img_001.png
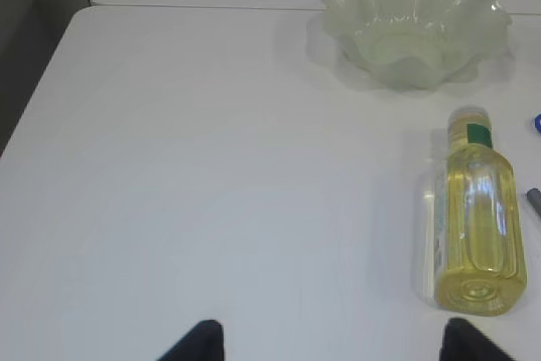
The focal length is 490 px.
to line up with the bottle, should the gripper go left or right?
right
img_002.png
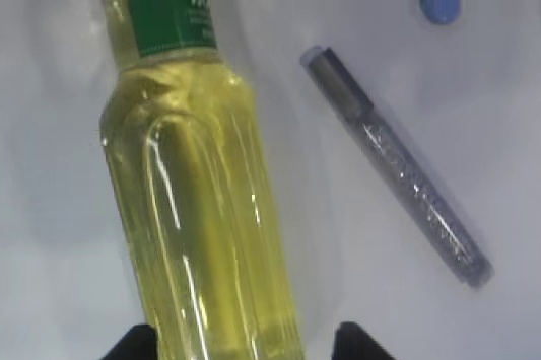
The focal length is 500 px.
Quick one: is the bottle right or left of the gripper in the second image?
left
